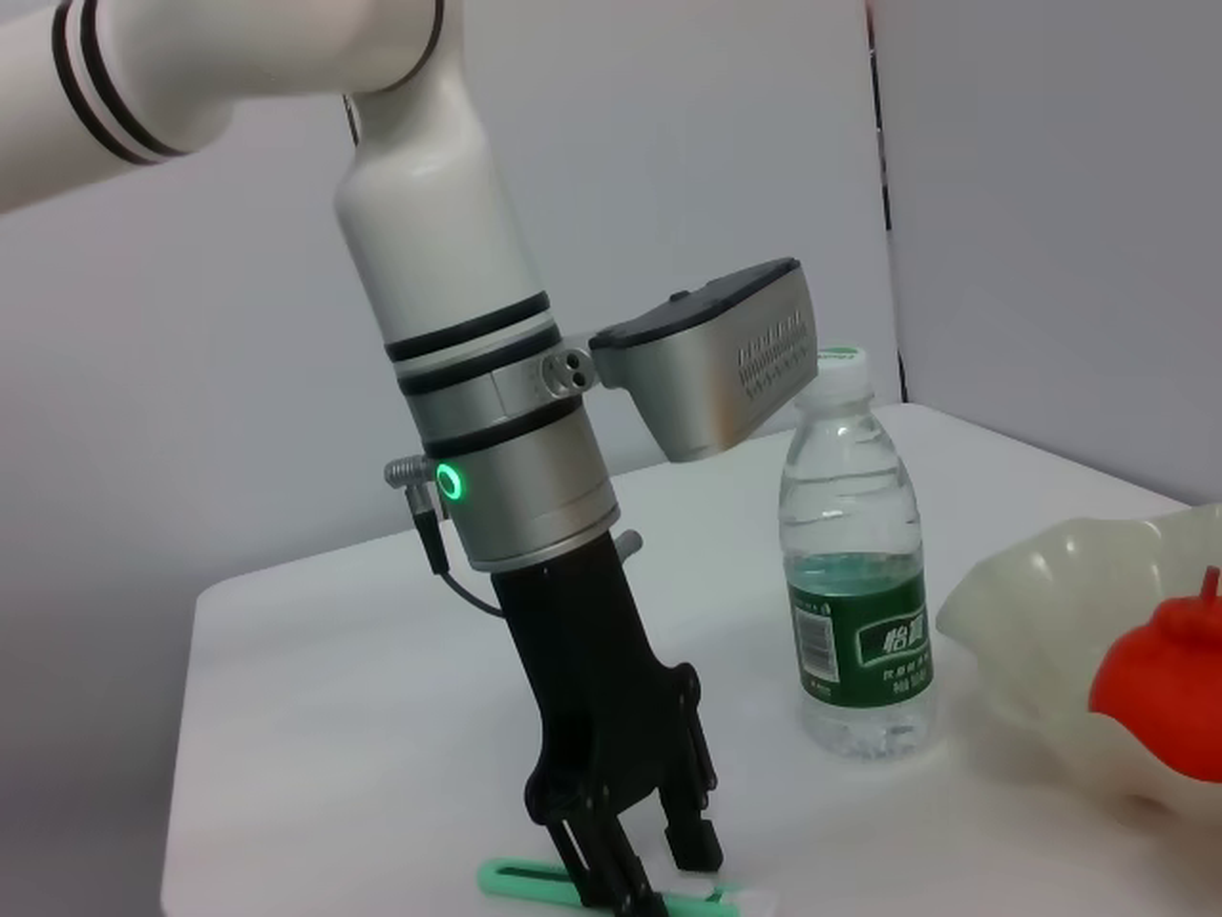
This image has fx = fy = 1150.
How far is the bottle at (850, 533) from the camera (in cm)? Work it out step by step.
Physical size ≈ 18.0 cm
Edge pixels: (834, 348), (871, 757)
Apparent size = sqrt((871 - 834)^2 + (757 - 348)^2) = 411 px
Depth = focal length * physical size / apparent size = 1150 * 18.0 / 411 = 50.4 cm
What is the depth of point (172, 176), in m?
0.81
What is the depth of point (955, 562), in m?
0.69
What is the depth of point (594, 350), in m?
0.38
